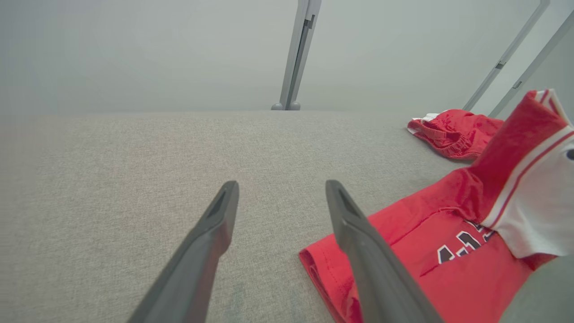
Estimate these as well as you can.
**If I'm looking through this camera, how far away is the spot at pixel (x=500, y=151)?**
~0.275 m

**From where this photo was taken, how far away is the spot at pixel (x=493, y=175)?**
~0.285 m

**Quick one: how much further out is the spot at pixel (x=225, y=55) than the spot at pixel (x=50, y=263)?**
~0.434 m

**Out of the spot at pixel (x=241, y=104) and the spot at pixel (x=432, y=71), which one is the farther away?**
The spot at pixel (x=432, y=71)

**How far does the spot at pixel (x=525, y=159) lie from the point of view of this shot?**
~0.249 m

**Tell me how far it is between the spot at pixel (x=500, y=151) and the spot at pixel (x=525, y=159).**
~0.029 m

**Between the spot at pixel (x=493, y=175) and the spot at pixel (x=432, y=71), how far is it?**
~0.780 m

